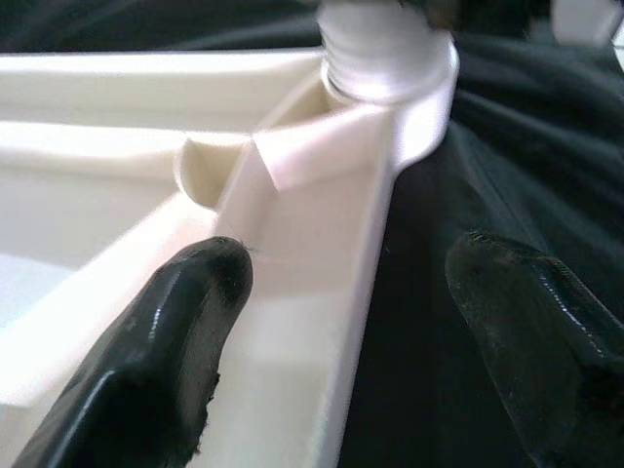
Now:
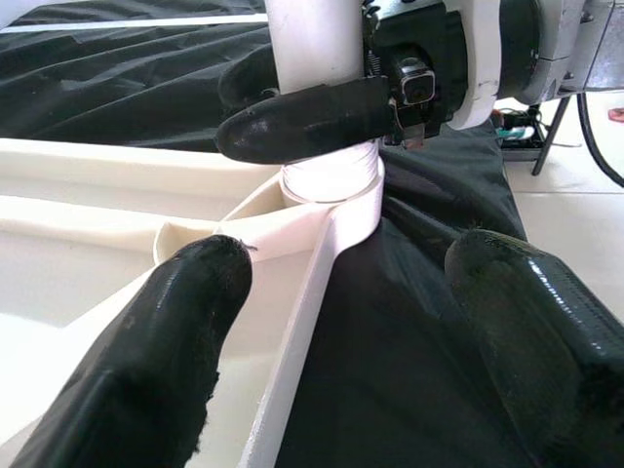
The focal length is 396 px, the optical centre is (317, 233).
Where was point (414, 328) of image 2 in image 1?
hidden
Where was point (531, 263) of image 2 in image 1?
on the gripper
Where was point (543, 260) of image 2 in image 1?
on the gripper
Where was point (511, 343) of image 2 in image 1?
on the gripper
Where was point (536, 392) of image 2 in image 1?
on the gripper
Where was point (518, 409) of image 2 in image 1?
on the gripper
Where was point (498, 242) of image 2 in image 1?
on the gripper
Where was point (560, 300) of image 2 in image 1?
on the gripper
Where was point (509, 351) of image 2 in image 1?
on the gripper
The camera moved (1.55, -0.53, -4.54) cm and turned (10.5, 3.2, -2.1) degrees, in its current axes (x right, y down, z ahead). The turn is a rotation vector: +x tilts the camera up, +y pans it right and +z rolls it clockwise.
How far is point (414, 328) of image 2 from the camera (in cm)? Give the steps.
Same point in image 1: hidden, so can't triangulate
Depth ~ 19.1 cm
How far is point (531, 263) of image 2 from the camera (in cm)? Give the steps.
Same point in image 1: it moves with the camera, so can't triangulate
Depth ~ 7.2 cm
